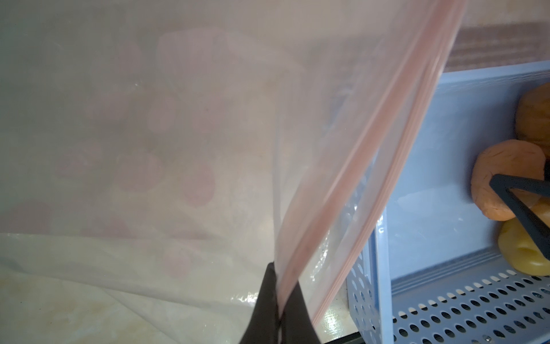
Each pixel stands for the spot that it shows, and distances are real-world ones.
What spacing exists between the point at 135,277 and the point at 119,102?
15.1 cm

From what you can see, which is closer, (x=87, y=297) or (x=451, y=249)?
(x=87, y=297)

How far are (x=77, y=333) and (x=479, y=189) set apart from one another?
45.0cm

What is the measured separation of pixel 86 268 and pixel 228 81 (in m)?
0.205

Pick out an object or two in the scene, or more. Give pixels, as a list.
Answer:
- pink zip strip [357, 154]

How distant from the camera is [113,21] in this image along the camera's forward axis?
0.510 ft

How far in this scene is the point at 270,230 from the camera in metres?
0.206

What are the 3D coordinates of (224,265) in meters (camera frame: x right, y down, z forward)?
(-0.055, 0.098, 0.200)

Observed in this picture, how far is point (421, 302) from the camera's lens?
238mm

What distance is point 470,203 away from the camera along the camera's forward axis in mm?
259

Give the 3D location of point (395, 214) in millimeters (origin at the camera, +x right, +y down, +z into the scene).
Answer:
(145, 57, 236)

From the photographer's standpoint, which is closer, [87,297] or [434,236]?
[87,297]

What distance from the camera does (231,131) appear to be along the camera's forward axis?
18.5 cm

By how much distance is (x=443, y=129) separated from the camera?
0.770 ft

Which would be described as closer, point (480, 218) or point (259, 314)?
point (259, 314)

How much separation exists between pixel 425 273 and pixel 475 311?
0.051 metres

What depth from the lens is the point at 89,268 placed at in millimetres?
174

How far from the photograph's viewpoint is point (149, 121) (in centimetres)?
16.9
